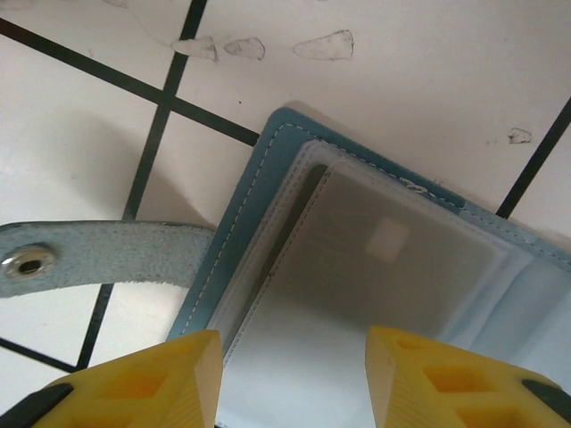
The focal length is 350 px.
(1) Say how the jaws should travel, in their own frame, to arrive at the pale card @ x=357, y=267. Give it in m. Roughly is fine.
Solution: 0.02 meters right, 0.02 meters up, 0.01 meters forward
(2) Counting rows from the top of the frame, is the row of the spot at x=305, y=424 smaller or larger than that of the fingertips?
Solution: larger
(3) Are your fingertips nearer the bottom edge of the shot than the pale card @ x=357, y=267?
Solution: yes
